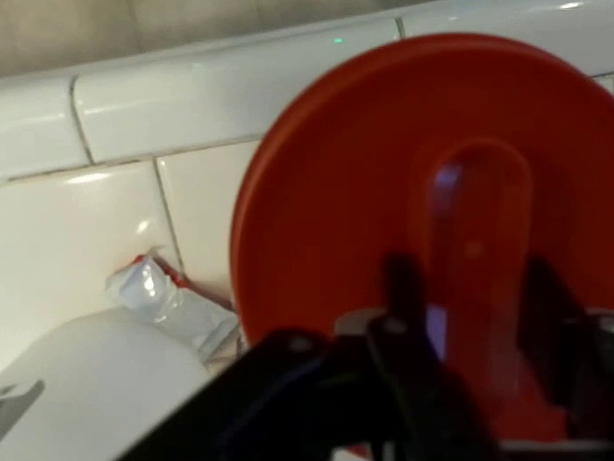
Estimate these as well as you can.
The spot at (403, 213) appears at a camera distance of 0.161m.
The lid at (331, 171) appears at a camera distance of 0.158m.
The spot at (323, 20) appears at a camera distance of 1.171m.
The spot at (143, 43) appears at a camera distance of 1.209m.
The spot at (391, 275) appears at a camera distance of 0.154m.
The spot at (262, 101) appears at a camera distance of 0.309m.
